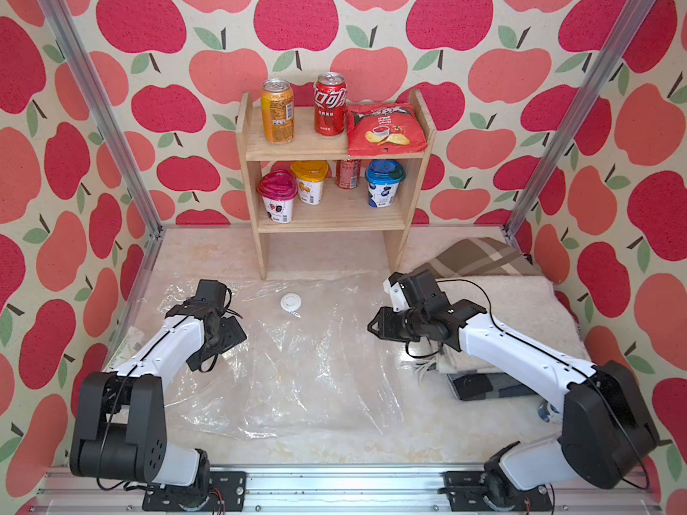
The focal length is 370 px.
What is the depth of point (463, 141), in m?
1.038
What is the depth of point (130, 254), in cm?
110.9
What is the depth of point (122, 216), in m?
1.076
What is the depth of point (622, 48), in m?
0.818
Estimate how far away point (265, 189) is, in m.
0.876
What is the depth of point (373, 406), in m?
0.779
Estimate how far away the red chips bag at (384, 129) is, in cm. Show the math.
Real size: about 16.0 cm
Edges: (345, 129), (423, 129)
Size in the image = 423 - 345 = 78 px
Depth = focal length * real size / size in the image = 370 * 16.0 / 78 = 75.9 cm
